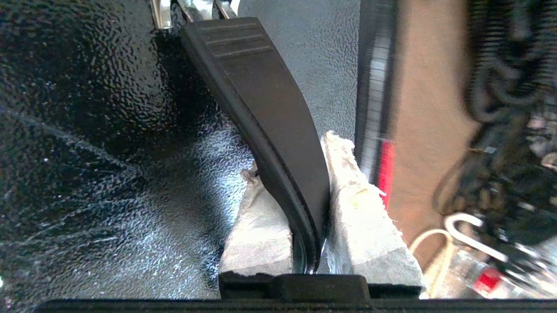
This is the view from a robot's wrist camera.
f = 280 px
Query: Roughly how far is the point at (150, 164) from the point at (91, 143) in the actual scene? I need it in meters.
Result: Close to 0.051 m.
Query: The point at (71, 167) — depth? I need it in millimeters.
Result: Approximately 230 mm.
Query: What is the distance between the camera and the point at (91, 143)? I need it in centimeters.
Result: 23.2 cm.
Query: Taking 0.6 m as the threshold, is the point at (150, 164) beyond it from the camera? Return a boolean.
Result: False
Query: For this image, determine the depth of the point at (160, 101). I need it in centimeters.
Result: Looks like 24.9 cm.
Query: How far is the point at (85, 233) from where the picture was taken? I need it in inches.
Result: About 9.9 in from the camera.
